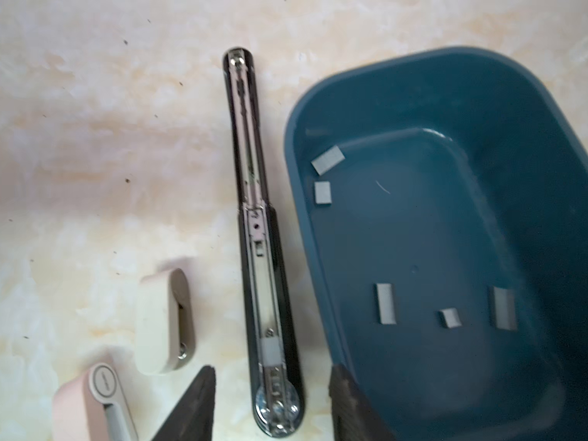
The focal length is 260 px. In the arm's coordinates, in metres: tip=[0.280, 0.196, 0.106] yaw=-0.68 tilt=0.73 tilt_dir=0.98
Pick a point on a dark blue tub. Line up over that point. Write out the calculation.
Dark blue tub: at (520, 123)
Going straight down, the gripper lands at: (277, 349)
Error right in the image: about 0.160 m
Error up in the image: about 0.130 m
Image right, in the arm's axes = (cos(yaw), sin(yaw)) = (cos(-0.68), sin(-0.68)) = (0.778, -0.629)
Image up, in the arm's axes = (-sin(yaw), cos(yaw)) = (0.629, 0.778)
Move = error right * image right + error up * image up = 0.160 * (0.778, -0.629) + 0.130 * (0.629, 0.778) = (0.206, 0.001) m
Goal = tip + move = (0.280, 0.196) + (0.206, 0.001) = (0.486, 0.197) m
Distance to move = sqrt(0.206^2 + 0.001^2) = 0.206 m
Already lined up (within 0.02 m)? 0.206 >= 0.02, so no
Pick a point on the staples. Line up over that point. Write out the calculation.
Staples: at (385, 303)
Going straight down, the gripper lands at: (277, 349)
Error right in the image: about 0.077 m
Error up in the image: about 0.025 m
Image right, in the arm's axes = (cos(yaw), sin(yaw)) = (cos(-0.68), sin(-0.68)) = (0.778, -0.629)
Image up, in the arm's axes = (-sin(yaw), cos(yaw)) = (0.629, 0.778)
Move = error right * image right + error up * image up = 0.077 * (0.778, -0.629) + 0.025 * (0.629, 0.778) = (0.076, -0.029) m
Goal = tip + move = (0.280, 0.196) + (0.076, -0.029) = (0.356, 0.167) m
Distance to move = sqrt(0.076^2 + (-0.029)^2) = 0.081 m
Already lined up (within 0.02 m)? 0.081 >= 0.02, so no
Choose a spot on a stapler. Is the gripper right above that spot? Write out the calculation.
Stapler: at (264, 239)
Going straight down, the gripper lands at: (277, 349)
Error right in the image: about -0.009 m
Error up in the image: about 0.066 m
Image right, in the arm's axes = (cos(yaw), sin(yaw)) = (cos(-0.68), sin(-0.68)) = (0.778, -0.629)
Image up, in the arm's axes = (-sin(yaw), cos(yaw)) = (0.629, 0.778)
Move = error right * image right + error up * image up = -0.009 * (0.778, -0.629) + 0.066 * (0.629, 0.778) = (0.035, 0.057) m
Goal = tip + move = (0.280, 0.196) + (0.035, 0.057) = (0.315, 0.253) m
Distance to move = sqrt(0.035^2 + 0.057^2) = 0.067 m
Lined up (within 0.02 m)? 0.067 >= 0.02, so no
